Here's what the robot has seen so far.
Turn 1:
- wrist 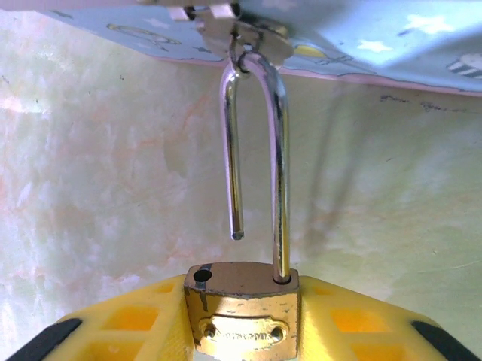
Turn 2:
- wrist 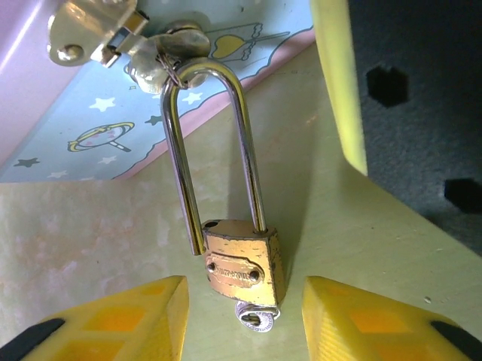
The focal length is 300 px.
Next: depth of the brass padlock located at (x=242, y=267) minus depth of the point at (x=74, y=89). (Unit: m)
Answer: Approx. 0.022 metres
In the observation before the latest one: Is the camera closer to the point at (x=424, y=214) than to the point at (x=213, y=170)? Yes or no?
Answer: Yes
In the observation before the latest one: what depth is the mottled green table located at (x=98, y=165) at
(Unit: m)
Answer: Approx. 0.168 metres
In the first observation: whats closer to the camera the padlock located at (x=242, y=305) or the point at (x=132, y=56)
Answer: The padlock located at (x=242, y=305)
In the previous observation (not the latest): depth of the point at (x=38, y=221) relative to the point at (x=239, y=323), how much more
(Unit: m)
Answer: Approx. 0.133 metres
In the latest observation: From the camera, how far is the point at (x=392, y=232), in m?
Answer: Approx. 0.089 metres
